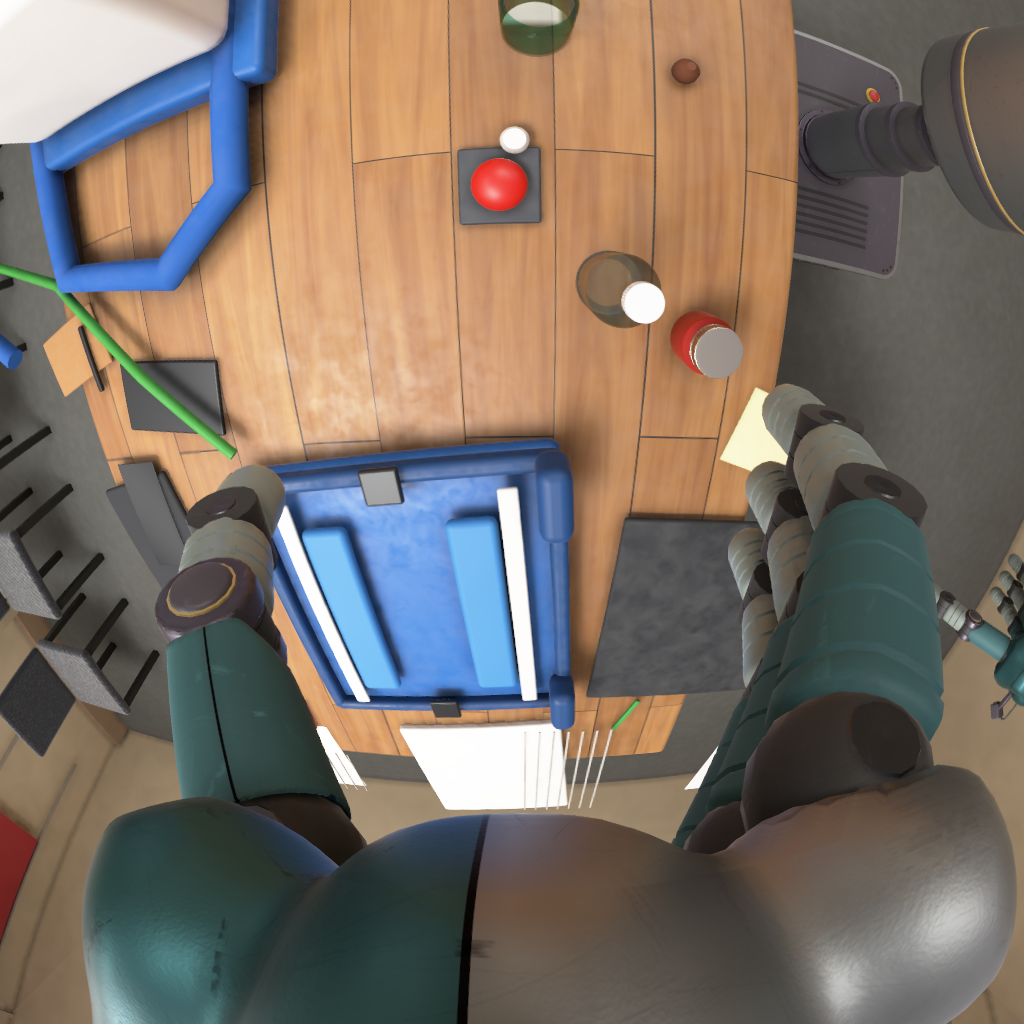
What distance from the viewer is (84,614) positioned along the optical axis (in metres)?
2.088

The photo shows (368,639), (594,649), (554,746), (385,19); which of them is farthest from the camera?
(554,746)

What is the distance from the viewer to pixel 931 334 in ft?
4.054

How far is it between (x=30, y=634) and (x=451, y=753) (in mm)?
3141

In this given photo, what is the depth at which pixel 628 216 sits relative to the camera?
0.535 metres

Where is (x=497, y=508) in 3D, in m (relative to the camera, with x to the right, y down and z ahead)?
(-0.022, -0.005, 0.734)

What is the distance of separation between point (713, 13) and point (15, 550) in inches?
103.47

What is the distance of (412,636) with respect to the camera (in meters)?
0.890

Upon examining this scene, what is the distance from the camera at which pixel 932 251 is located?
1.071m

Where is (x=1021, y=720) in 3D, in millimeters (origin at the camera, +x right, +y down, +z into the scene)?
(2939, 1203, 1486)

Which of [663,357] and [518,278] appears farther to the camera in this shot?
[663,357]

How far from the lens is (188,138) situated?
44.1 centimetres

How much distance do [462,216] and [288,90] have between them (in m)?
0.321

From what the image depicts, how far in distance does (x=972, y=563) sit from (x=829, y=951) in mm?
3114

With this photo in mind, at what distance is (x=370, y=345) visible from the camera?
0.633 meters

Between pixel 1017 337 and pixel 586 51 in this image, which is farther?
pixel 1017 337

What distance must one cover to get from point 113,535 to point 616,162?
8.019 feet

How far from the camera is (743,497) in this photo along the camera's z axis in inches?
29.91

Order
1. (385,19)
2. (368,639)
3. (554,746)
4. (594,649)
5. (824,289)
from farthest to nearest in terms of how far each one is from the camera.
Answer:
(824,289) → (554,746) → (594,649) → (368,639) → (385,19)

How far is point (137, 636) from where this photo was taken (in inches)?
84.40

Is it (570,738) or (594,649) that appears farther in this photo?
(570,738)

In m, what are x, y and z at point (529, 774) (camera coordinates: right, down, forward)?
(0.049, 0.731, 1.218)

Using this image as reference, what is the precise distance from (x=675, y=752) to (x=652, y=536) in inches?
95.32
